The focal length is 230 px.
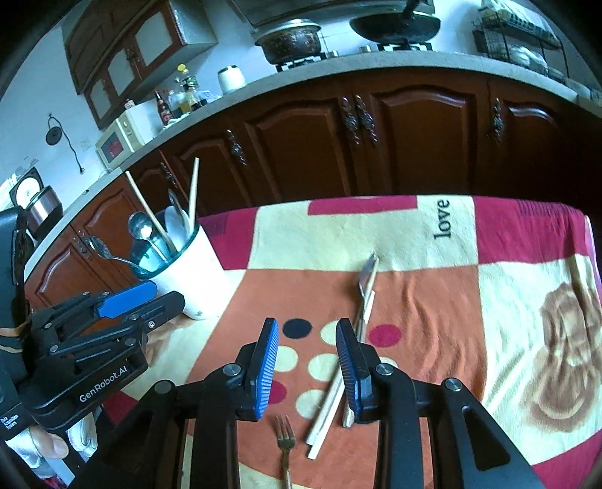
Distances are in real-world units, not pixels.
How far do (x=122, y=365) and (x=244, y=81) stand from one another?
39.07 inches

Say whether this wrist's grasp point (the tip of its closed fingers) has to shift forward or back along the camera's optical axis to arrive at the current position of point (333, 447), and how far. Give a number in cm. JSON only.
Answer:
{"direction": "forward", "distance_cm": 3.5}

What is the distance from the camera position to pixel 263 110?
58.6cm

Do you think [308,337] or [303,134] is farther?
[303,134]

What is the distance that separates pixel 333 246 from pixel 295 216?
79 mm

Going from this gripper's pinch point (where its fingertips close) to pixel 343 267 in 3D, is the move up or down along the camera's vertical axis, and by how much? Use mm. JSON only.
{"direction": "up", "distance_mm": 37}

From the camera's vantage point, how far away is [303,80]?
481 millimetres

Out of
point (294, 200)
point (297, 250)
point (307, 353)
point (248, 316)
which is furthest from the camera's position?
point (294, 200)

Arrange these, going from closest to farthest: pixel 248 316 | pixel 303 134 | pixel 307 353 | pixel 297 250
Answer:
pixel 307 353 → pixel 248 316 → pixel 297 250 → pixel 303 134

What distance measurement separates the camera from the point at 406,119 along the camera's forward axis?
49.8 centimetres

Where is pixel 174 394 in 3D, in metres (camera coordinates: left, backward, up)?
(0.045, -0.063, -0.044)

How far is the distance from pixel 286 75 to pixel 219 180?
19.79 inches

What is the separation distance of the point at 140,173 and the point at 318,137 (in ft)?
3.03

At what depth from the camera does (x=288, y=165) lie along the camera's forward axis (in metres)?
0.73

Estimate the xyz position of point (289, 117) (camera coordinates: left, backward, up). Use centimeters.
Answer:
(4.0, -59.0, 45.0)

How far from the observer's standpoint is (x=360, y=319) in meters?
0.24

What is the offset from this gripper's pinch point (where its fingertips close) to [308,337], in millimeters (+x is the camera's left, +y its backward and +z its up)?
(-5, -128, -44)

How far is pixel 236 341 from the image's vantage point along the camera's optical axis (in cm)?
28.2

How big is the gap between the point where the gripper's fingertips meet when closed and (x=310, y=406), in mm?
123

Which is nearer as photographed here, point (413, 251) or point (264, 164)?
point (413, 251)

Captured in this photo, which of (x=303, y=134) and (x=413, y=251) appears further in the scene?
(x=303, y=134)

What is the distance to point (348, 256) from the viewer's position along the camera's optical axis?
0.32m

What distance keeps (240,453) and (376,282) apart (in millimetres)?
255

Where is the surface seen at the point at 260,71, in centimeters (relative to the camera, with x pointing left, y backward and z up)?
(22.8, -88.7, 103.9)

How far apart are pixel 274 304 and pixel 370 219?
0.18 metres

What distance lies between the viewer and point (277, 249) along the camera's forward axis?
35.9 cm

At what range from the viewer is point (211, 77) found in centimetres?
92.8
